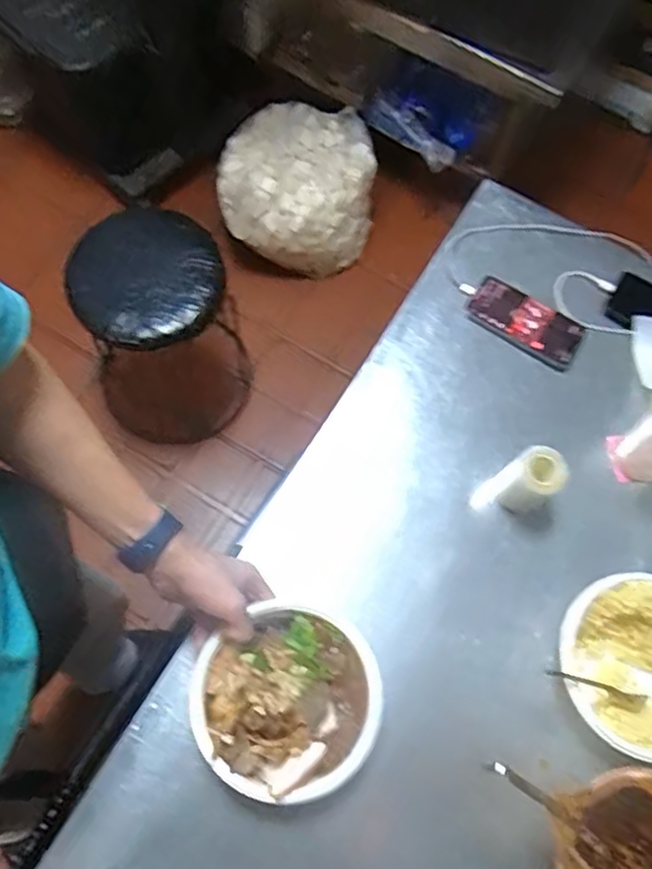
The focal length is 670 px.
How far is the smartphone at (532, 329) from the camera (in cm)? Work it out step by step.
Edge pixels: (474, 292), (576, 353)
Real span across the view ≈ 14.9 cm
Span in the image = √((576 − 474)² + (353 − 292)²) = 119 px
Distance = focal length × real span ÷ span in the image = 670 × 14.9 ÷ 119 = 83.9 cm
